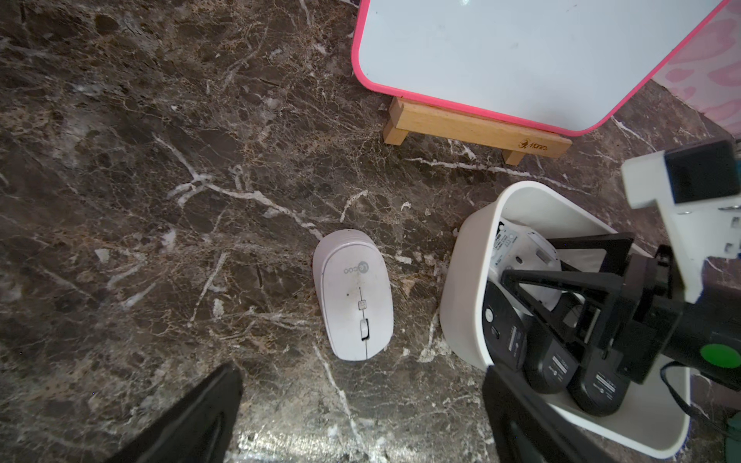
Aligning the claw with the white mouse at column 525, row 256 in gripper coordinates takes 0.16 meters right and 0.04 meters down.
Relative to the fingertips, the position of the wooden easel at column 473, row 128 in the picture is higher.
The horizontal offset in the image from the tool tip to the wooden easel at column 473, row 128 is 0.10 meters right.
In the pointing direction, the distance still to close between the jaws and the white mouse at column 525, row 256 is 0.15 meters.
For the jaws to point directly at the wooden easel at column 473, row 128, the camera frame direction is up.
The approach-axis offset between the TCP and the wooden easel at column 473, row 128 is 0.18 meters.
